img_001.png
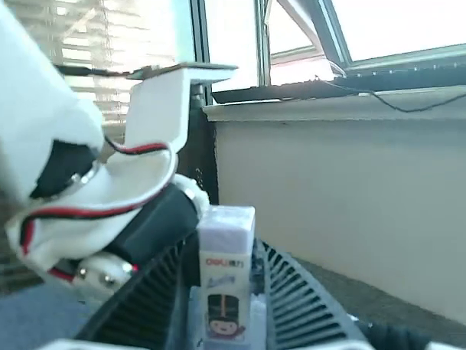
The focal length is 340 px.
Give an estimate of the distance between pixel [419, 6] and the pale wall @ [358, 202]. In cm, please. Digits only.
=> 53.0
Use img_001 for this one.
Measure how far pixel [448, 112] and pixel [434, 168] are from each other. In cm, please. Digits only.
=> 6.9
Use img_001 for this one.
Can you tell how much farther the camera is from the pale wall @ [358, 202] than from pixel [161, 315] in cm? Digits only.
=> 40.0
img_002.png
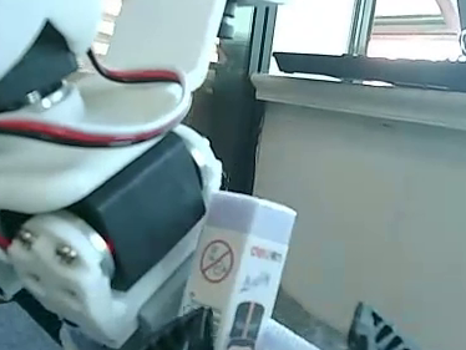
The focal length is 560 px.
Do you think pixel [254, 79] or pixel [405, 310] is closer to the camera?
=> pixel [405, 310]
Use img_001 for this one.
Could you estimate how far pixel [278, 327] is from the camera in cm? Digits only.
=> 8.3
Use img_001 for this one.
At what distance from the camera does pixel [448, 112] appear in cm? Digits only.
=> 36.1
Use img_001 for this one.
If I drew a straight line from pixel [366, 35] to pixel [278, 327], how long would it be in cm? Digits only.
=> 93.1
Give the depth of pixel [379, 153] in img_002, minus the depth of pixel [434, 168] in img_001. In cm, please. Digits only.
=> 16.8
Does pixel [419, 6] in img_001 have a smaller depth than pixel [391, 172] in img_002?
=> No
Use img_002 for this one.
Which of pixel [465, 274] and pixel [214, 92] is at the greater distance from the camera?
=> pixel [214, 92]
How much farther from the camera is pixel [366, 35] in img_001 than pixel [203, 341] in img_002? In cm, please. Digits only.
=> 75.1
